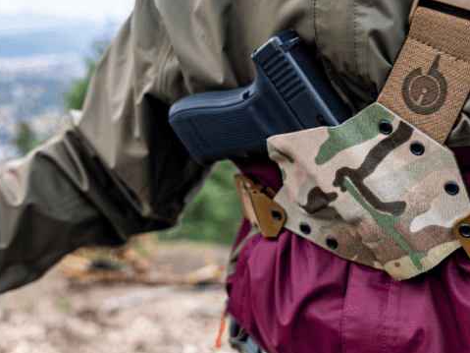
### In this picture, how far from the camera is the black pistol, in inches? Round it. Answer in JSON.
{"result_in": 20}

